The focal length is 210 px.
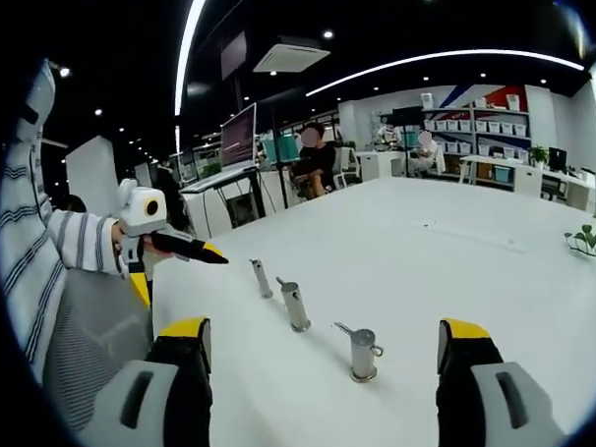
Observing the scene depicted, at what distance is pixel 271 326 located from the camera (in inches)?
9.75

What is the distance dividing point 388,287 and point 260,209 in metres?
0.787

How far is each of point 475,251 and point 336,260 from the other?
28.1 cm

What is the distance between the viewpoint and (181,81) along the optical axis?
2.313 metres

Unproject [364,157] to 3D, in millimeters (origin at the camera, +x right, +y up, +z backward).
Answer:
(1132, 1152, -3348)

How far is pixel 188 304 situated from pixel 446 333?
14.72 inches

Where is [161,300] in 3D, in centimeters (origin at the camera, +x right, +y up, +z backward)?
(-27.9, -15.0, -33.4)

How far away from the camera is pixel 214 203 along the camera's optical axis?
1.737 metres

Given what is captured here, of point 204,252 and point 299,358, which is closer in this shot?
point 299,358

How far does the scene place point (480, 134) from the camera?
119.36 inches

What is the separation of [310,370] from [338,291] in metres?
0.137

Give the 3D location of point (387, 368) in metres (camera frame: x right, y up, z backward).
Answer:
(0.086, -0.145, -0.155)

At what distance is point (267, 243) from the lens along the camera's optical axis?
50.9 centimetres

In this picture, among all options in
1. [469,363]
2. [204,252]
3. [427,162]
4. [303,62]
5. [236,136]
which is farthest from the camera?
[427,162]

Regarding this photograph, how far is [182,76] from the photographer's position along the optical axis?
2.143 metres

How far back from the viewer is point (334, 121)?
571.5 cm

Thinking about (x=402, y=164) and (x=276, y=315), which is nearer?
(x=276, y=315)

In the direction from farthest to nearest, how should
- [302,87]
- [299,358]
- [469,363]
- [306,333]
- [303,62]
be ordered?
1. [303,62]
2. [302,87]
3. [306,333]
4. [299,358]
5. [469,363]

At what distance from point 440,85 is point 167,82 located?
595.5 cm

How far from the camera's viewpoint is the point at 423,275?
27.5cm

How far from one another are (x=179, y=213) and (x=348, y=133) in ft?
16.173

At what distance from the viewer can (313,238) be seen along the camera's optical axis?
489 mm

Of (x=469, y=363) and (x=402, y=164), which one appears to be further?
(x=402, y=164)
